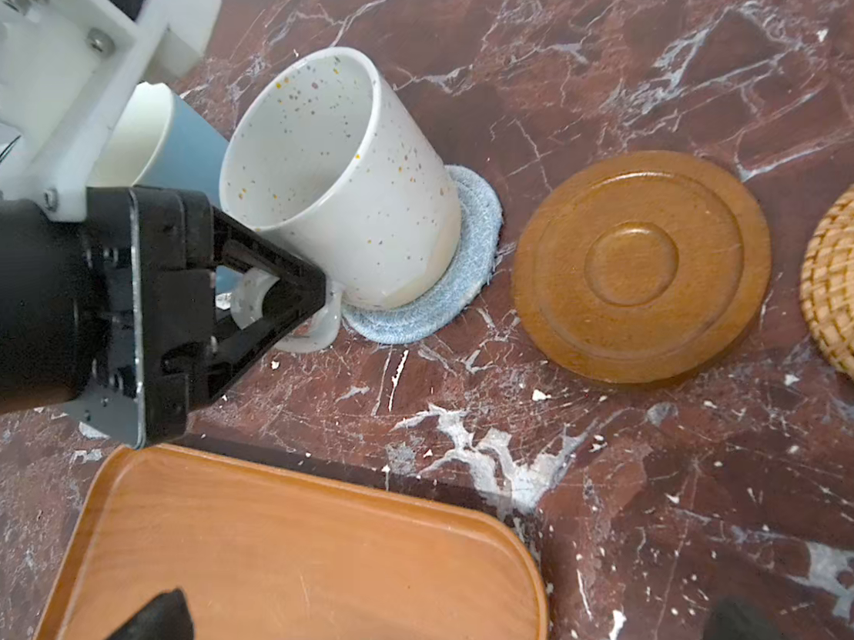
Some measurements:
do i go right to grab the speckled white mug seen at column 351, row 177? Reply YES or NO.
NO

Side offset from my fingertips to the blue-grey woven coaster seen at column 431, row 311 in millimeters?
left by 1

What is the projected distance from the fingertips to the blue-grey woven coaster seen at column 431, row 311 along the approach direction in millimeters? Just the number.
189

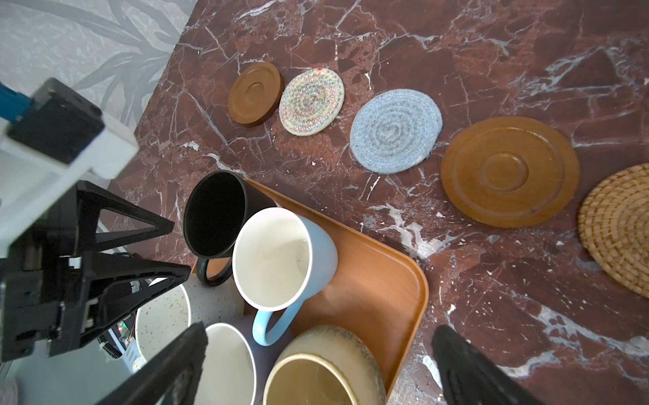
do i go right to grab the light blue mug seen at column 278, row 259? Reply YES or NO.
NO

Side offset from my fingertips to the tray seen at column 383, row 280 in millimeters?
right by 78

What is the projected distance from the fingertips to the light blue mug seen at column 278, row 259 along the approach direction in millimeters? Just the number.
138

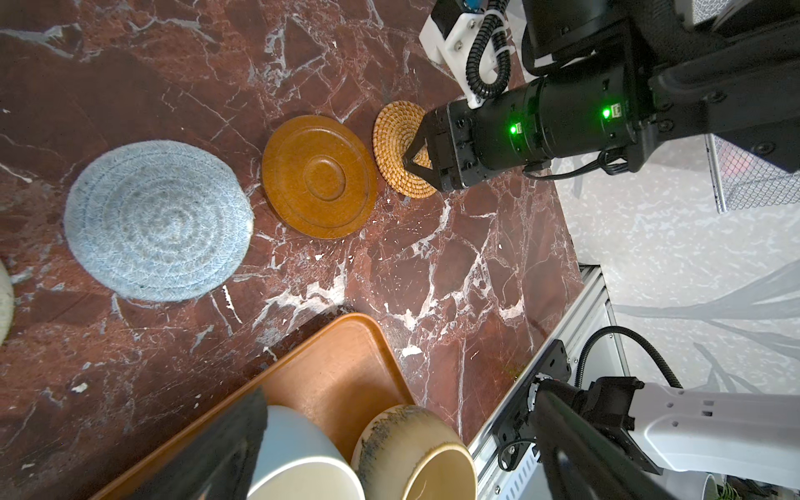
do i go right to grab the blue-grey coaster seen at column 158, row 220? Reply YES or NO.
NO

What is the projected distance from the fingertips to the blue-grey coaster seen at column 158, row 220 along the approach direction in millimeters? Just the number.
127

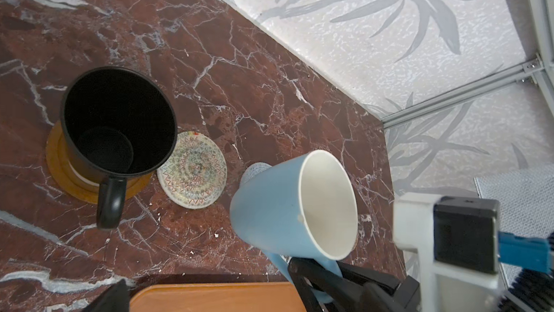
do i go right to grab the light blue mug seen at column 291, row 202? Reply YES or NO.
YES

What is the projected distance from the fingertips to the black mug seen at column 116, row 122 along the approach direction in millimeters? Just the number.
200

